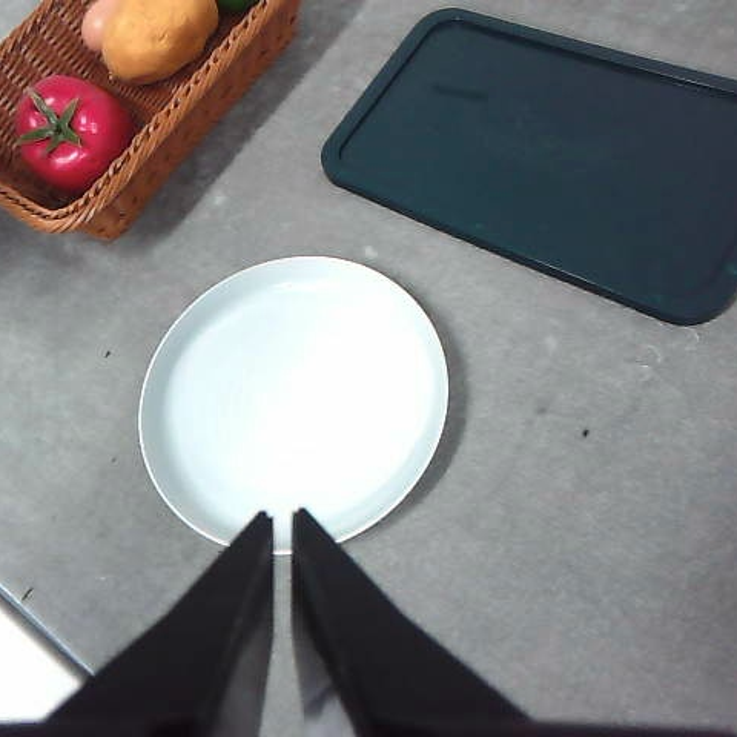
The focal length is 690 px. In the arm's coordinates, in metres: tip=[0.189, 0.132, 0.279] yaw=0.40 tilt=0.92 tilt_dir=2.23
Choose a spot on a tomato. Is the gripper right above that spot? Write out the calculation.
Tomato: at (74, 126)
Where the gripper would land: (440, 675)
Gap right in the picture ≈ -0.210 m
Gap up in the picture ≈ 0.351 m
Picture right, in the arm's axes = (cos(yaw), sin(yaw)) = (cos(0.40), sin(0.40)) = (0.921, 0.389)
Picture up, in the arm's axes = (-sin(yaw), cos(yaw)) = (-0.389, 0.921)
Move = gap right * picture right + gap up * picture up = -0.210 * (0.921, 0.389) + 0.351 * (-0.389, 0.921) = (-0.330, 0.242) m
Target = tip + move = (0.189, 0.132) + (-0.330, 0.242) = (-0.141, 0.374) m
Distance to move = sqrt((-0.330)^2 + 0.242^2) = 0.409 m
Lined up (within 0.02 m)? 0.409 >= 0.02, so no
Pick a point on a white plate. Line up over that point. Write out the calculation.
White plate: at (295, 390)
Where the gripper would land: (440, 675)
Gap right in the picture ≈ -0.068 m
Gap up in the picture ≈ 0.156 m
Picture right, in the arm's axes = (cos(yaw), sin(yaw)) = (cos(0.40), sin(0.40)) = (0.921, 0.389)
Picture up, in the arm's axes = (-sin(yaw), cos(yaw)) = (-0.389, 0.921)
Move = gap right * picture right + gap up * picture up = -0.068 * (0.921, 0.389) + 0.156 * (-0.389, 0.921) = (-0.123, 0.117) m
Target = tip + move = (0.189, 0.132) + (-0.123, 0.117) = (0.066, 0.249) m
Distance to move = sqrt((-0.123)^2 + 0.117^2) = 0.170 m
Lined up before the move (within 0.02 m)? 0.170 >= 0.02, so no
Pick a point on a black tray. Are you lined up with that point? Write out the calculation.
Black tray: at (596, 165)
Where the gripper would land: (440, 675)
Gap right in the picture ≈ 0.125 m
Gap up in the picture ≈ 0.282 m
Picture right, in the arm's axes = (cos(yaw), sin(yaw)) = (cos(0.40), sin(0.40)) = (0.921, 0.389)
Picture up, in the arm's axes = (-sin(yaw), cos(yaw)) = (-0.389, 0.921)
Move = gap right * picture right + gap up * picture up = 0.125 * (0.921, 0.389) + 0.282 * (-0.389, 0.921) = (0.005, 0.308) m
Target = tip + move = (0.189, 0.132) + (0.005, 0.308) = (0.194, 0.440) m
Distance to move = sqrt(0.005^2 + 0.308^2) = 0.308 m
Lined up (within 0.02 m)? 0.308 >= 0.02, so no
